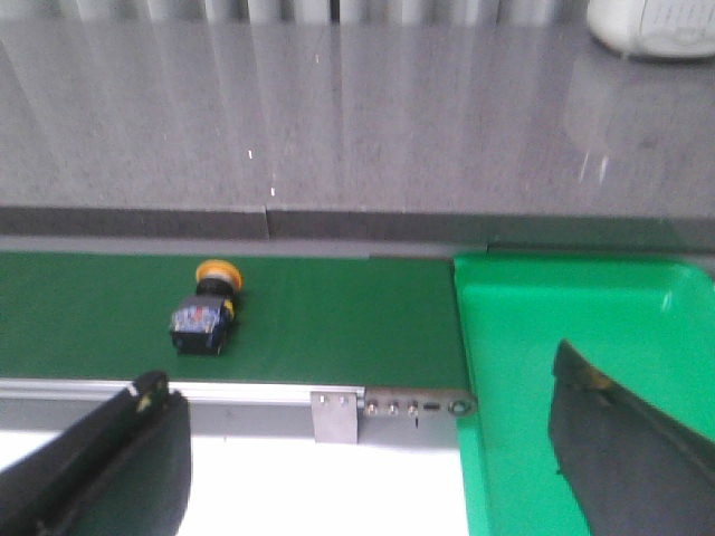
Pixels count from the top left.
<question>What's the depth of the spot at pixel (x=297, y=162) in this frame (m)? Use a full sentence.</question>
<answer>The spot at pixel (x=297, y=162) is at a depth of 0.606 m.</answer>
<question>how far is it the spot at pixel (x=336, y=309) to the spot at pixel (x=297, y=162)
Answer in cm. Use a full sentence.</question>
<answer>The distance from the spot at pixel (x=336, y=309) to the spot at pixel (x=297, y=162) is 21.3 cm.</answer>
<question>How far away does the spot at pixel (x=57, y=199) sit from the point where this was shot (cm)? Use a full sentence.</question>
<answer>The distance from the camera to the spot at pixel (x=57, y=199) is 55.1 cm.</answer>
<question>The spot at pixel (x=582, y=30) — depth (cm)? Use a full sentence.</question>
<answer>The spot at pixel (x=582, y=30) has a depth from the camera of 97.9 cm.</answer>
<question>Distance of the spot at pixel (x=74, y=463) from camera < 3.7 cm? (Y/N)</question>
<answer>N.</answer>
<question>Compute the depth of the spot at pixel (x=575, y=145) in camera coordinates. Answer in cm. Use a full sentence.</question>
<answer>The estimated depth of the spot at pixel (x=575, y=145) from the camera is 63.3 cm.</answer>
